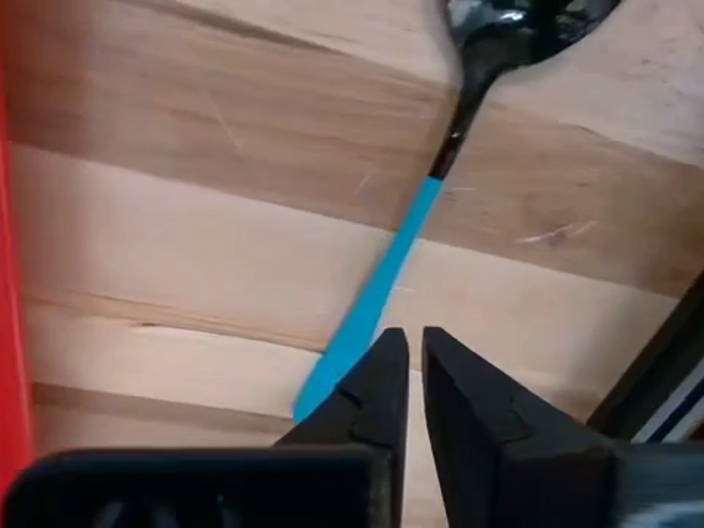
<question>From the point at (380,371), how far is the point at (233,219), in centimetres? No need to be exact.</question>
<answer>approximately 8 cm</answer>
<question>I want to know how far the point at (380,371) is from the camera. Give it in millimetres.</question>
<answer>approximately 80 mm</answer>
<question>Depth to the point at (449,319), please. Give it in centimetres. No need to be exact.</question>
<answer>approximately 16 cm</answer>
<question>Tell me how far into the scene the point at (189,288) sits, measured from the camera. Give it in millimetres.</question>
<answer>approximately 152 mm</answer>
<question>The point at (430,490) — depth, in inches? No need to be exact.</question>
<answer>approximately 9 in</answer>
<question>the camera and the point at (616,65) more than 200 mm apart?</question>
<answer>nope</answer>
